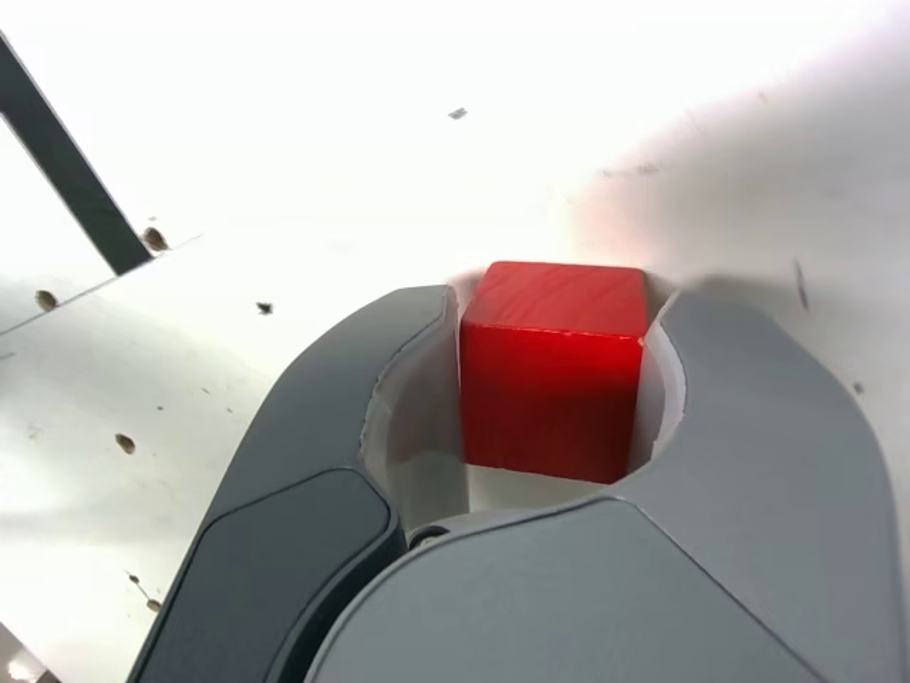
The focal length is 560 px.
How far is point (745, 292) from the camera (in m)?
0.14
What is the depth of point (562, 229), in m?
0.14
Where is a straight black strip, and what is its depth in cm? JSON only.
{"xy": [64, 171], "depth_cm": 17.9}
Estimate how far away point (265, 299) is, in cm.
18.1
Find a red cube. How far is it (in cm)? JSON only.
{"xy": [553, 364], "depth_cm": 12.0}
